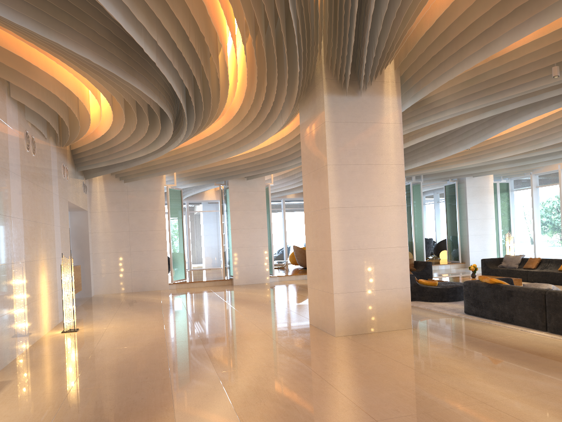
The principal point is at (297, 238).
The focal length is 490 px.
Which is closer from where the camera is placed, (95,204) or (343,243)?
(343,243)

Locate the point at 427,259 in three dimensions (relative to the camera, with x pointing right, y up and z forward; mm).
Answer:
(5977, -946, 22481)

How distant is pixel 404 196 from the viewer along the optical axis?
7407 mm

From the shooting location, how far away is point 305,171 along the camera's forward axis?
8.09 m

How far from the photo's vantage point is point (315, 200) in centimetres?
766

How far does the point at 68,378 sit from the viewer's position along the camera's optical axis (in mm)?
5506

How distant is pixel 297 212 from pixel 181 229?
9112mm

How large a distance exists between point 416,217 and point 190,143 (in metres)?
10.2

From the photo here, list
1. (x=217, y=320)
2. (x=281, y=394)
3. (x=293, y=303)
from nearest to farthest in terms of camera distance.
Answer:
1. (x=281, y=394)
2. (x=217, y=320)
3. (x=293, y=303)

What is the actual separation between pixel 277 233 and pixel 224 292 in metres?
10.7

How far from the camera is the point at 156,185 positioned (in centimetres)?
1589

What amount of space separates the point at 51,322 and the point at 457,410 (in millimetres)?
7747

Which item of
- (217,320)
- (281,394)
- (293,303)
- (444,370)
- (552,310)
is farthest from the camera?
(293,303)

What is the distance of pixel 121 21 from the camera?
4.49 m

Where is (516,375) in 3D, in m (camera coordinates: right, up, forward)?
(2.16, -1.34, 4.81)

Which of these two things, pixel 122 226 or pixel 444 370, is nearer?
pixel 444 370

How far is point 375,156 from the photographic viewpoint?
7283 mm

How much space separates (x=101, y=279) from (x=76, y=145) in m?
5.07

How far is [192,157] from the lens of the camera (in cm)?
1275

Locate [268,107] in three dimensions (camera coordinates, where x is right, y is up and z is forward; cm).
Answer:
(-52, 229, 849)

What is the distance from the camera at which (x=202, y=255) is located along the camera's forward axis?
23553mm

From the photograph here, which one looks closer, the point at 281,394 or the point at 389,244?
the point at 281,394

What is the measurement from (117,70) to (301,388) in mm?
4235
